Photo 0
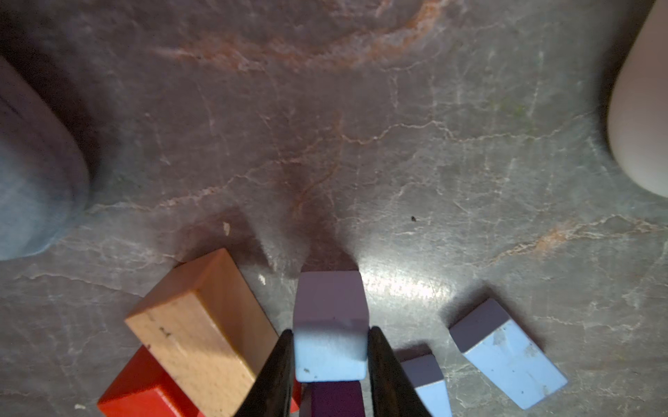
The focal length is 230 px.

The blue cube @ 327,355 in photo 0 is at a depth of 89 mm.
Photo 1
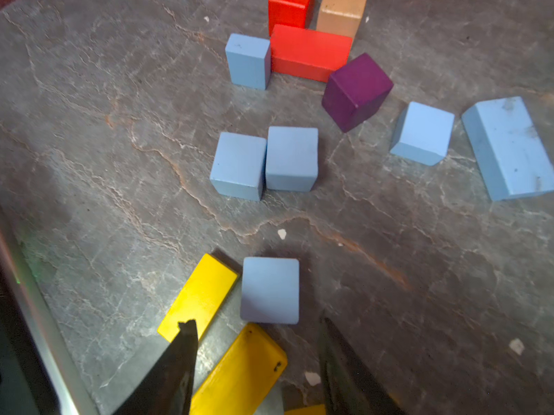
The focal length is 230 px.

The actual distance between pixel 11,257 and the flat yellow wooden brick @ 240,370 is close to 177 mm.
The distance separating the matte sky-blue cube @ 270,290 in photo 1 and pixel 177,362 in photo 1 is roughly 58 mm.
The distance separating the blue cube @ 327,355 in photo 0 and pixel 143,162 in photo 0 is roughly 103 mm.
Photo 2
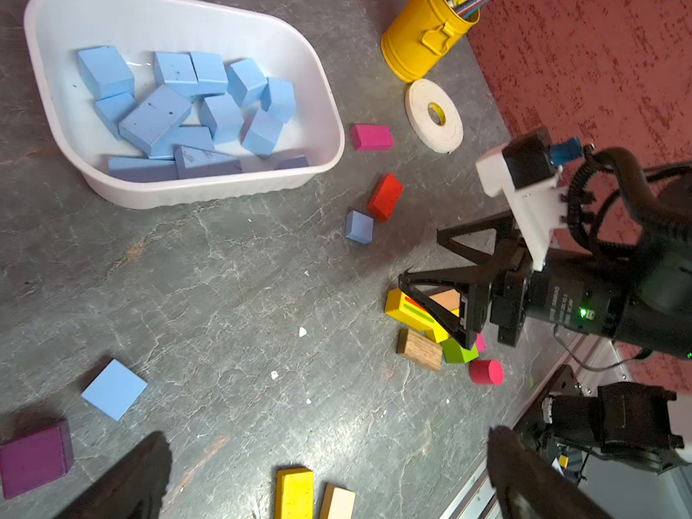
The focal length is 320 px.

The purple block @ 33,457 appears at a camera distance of 183 mm.
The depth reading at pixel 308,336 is 333 mm.
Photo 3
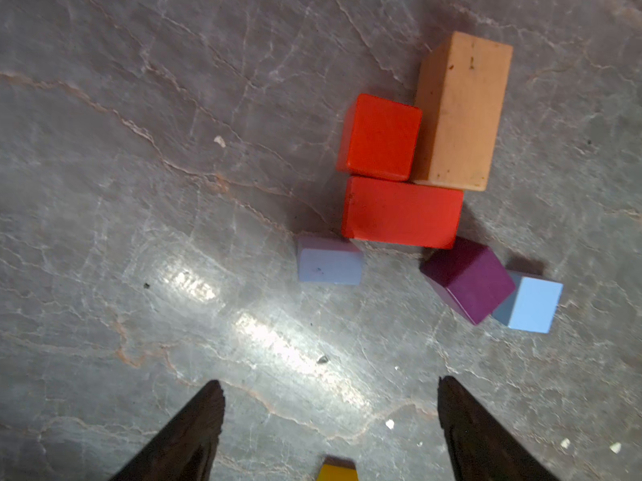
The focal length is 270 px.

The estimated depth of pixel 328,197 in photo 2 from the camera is 394 mm.
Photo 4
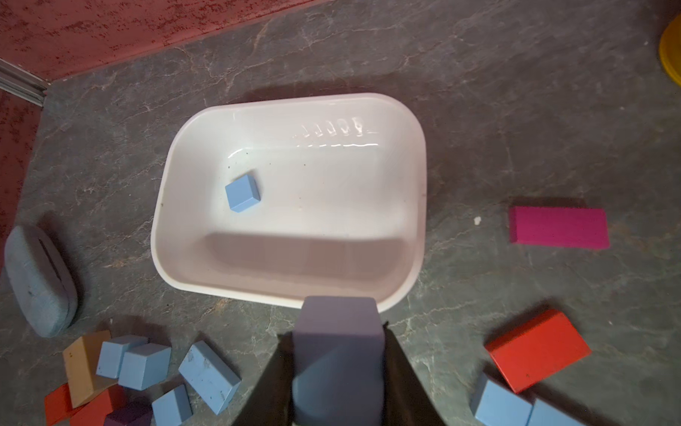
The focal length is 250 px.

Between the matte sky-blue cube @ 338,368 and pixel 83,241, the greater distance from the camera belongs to pixel 83,241.
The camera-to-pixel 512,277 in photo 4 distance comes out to 219 mm.
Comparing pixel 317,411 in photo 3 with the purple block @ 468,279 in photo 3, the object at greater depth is pixel 317,411 in photo 3.
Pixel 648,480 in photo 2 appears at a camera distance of 625 mm.
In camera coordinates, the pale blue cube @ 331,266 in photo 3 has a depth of 121 mm.
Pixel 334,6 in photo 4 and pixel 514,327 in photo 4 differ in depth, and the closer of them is pixel 514,327 in photo 4.
